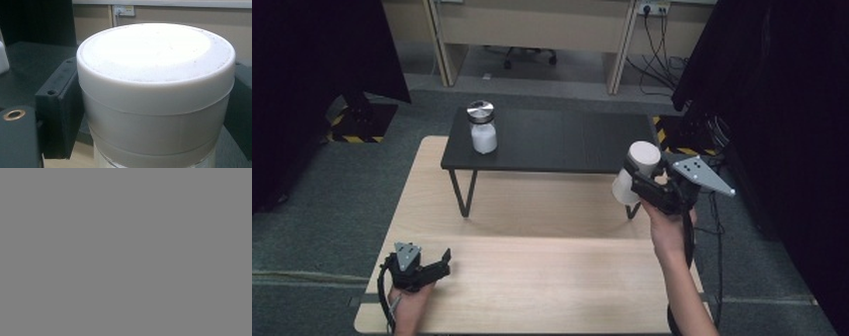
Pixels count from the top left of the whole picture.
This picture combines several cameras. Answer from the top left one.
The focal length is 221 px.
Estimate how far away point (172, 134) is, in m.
0.07
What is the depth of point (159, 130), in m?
0.06
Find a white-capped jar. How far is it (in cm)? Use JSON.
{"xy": [155, 85], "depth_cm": 6.0}
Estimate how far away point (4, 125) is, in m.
0.06
